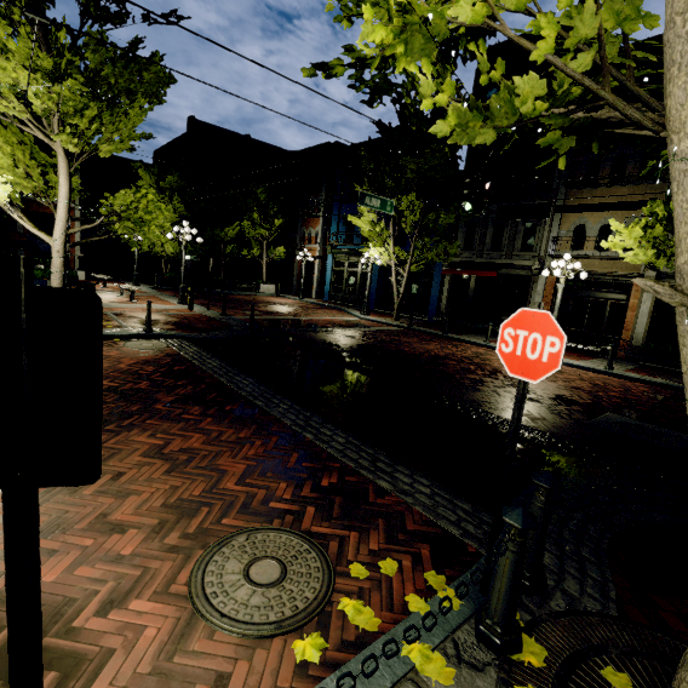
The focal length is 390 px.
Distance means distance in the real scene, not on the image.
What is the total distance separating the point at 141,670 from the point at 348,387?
5987mm

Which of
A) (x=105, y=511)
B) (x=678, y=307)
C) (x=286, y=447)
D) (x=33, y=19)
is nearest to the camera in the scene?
(x=678, y=307)

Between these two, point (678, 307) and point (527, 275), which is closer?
point (678, 307)

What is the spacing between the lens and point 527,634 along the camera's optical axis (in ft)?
8.11

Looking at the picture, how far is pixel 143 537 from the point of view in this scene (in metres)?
3.14

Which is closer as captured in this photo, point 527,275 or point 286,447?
point 286,447

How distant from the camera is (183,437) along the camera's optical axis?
16.2 ft

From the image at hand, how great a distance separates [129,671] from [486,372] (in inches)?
400

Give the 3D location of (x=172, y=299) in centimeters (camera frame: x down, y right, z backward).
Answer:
(-219, -843, -1897)

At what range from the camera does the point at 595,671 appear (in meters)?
2.28

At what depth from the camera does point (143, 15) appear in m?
9.26

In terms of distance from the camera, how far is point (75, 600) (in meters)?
2.52

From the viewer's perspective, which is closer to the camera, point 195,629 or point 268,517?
point 195,629

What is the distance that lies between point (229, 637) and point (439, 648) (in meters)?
1.26

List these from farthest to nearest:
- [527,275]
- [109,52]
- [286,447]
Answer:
[527,275] > [109,52] > [286,447]

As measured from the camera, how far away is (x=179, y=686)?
209 cm

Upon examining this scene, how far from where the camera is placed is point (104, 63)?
27.3 ft

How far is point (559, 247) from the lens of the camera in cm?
1779

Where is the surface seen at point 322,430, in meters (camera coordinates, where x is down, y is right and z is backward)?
(1.25, -0.31, -5.62)

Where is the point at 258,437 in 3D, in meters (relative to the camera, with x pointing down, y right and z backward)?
(1.25, -1.14, -5.17)

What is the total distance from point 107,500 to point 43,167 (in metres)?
10.2

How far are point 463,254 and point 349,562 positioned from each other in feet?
67.5

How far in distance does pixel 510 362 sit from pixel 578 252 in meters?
17.8
